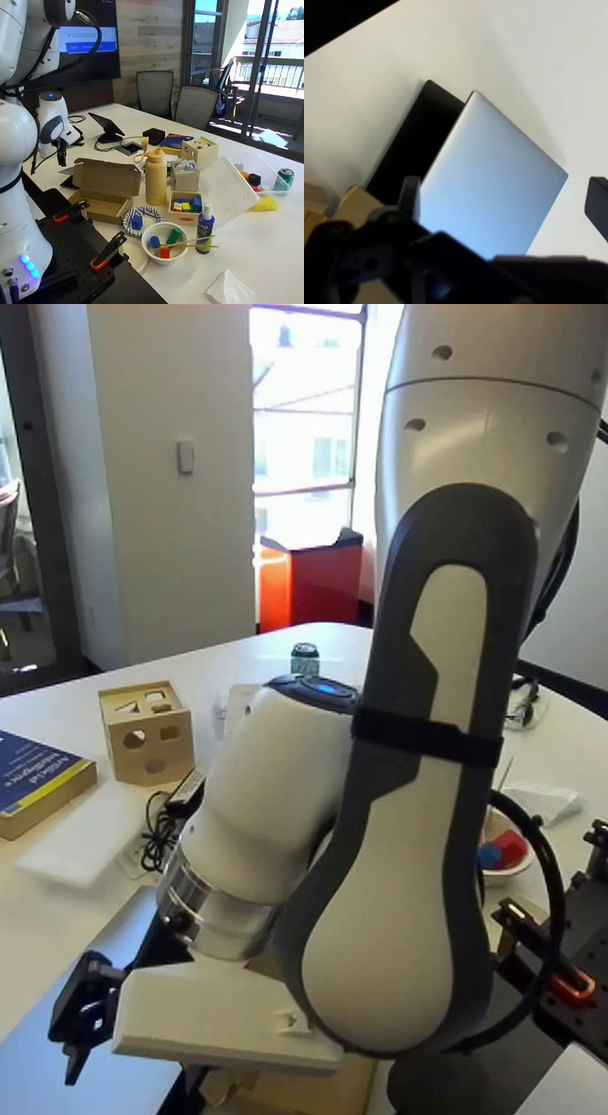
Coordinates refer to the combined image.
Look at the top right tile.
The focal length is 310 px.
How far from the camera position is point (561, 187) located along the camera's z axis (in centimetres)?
39.2

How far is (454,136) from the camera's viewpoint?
0.777ft

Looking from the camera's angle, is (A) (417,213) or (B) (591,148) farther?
(B) (591,148)

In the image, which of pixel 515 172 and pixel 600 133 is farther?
pixel 600 133

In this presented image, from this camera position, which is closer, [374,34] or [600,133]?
[374,34]

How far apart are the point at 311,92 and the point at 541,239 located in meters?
0.342

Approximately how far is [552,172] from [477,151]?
0.141 m

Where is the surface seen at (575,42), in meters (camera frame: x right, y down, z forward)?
(0.142, -0.130, 0.375)

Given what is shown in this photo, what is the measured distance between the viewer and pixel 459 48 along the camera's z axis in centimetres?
30.8

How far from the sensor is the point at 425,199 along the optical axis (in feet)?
0.773

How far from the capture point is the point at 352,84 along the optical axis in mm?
269

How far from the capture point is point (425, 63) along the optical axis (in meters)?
0.295

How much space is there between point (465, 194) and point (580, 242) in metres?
0.293

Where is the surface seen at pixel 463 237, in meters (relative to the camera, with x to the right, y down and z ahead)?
(0.007, 0.078, 0.282)

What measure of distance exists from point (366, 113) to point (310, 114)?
46 mm

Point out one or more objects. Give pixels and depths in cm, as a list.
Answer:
- laptop (473, 169): 26.3 cm
- lid (503, 181): 29.8 cm
- table (340, 93): 26.6 cm

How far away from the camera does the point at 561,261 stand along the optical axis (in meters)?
0.096

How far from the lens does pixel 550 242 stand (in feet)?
1.450
